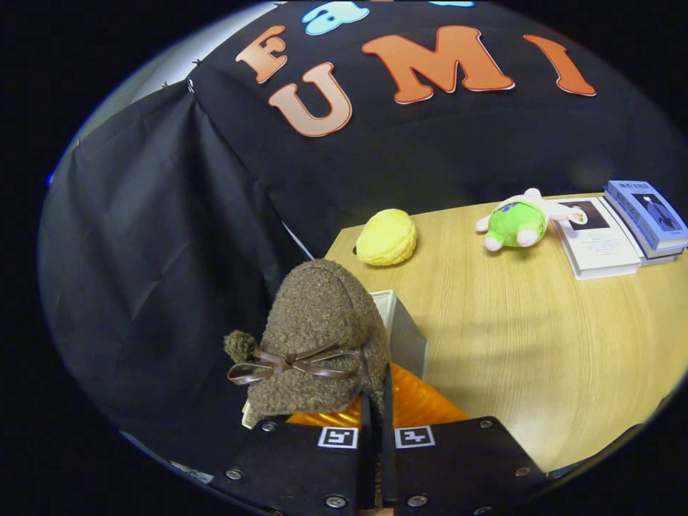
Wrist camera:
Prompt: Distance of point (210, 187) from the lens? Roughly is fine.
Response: About 860 mm.

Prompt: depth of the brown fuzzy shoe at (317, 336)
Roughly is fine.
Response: Its depth is about 125 mm.

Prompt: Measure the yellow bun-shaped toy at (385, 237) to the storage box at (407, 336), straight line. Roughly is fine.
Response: Approximately 307 mm.

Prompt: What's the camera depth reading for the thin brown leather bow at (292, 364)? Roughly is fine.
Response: Estimated at 110 mm.

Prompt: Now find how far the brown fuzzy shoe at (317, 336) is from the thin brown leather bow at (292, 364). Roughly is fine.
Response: About 24 mm, straight-line.

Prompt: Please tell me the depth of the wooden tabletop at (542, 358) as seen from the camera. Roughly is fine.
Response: Somewhere near 228 mm.

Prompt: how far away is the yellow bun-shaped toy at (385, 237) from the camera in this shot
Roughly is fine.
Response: It's roughly 542 mm from the lens.

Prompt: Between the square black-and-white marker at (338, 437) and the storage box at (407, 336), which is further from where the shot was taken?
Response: the storage box

